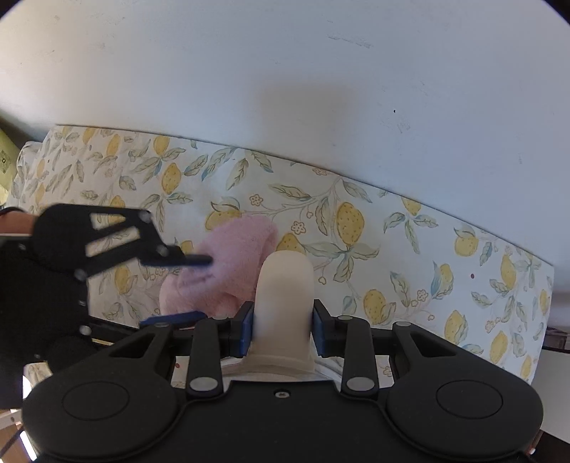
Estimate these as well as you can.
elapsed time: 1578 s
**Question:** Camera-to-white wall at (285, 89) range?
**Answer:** 18.6 centimetres

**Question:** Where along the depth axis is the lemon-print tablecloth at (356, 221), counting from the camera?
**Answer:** 28.5 centimetres

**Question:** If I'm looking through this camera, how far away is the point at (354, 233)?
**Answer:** 28.3 centimetres

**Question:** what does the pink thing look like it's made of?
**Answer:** soft, fuzzy fabric

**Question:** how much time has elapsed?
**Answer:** 1578 seconds have elapsed.

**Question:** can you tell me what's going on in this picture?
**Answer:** a black gripper is holding or hovering around a smooth cream-colored rounded object over a cloth printed with lemons and leaves, with a fuzzy pink thing and another black gripper nearby.

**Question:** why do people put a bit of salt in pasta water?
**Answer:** it seasons the pasta while it cooks so it doesn't taste bland.

